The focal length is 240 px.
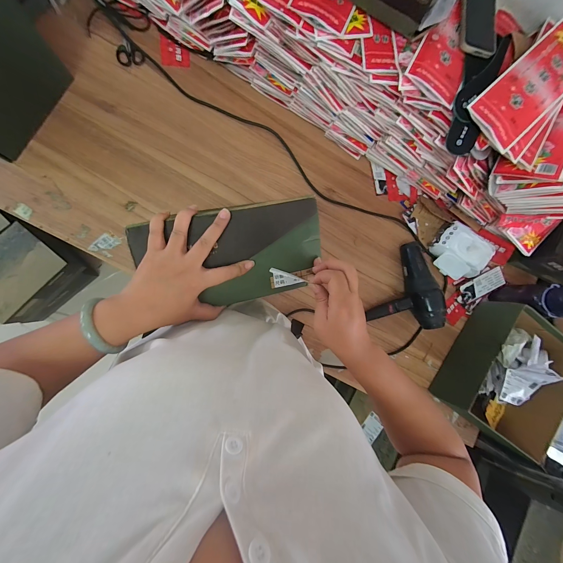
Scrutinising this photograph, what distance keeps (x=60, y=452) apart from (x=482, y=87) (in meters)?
0.794

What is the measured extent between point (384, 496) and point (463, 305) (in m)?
0.731

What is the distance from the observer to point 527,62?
0.487 meters

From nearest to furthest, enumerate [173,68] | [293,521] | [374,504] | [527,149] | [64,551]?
[64,551]
[293,521]
[374,504]
[527,149]
[173,68]

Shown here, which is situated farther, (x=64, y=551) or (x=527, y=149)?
(x=527, y=149)

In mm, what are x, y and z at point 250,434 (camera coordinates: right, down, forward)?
(-23, 114, 182)

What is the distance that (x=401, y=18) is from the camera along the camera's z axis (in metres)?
0.474

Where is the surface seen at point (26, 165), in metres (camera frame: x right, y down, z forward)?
(-0.595, -0.271, 0.569)

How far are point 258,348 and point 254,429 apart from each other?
0.097 m

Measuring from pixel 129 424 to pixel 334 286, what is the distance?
230 millimetres

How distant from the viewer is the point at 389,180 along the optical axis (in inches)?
28.63

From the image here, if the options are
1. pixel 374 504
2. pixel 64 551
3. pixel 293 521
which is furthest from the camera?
pixel 374 504

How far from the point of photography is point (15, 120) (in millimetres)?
524

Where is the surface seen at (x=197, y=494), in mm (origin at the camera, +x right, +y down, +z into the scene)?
(-50, 127, 145)

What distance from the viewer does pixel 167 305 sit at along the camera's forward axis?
0.936ft

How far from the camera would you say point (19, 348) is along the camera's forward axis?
0.253 m

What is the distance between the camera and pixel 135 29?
619mm

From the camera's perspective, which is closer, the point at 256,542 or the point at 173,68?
the point at 256,542

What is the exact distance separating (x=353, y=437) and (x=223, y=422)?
122mm

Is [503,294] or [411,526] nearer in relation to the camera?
[411,526]

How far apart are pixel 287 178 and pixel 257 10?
0.333 metres

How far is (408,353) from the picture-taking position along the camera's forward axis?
71.1 centimetres

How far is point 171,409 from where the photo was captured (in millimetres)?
179
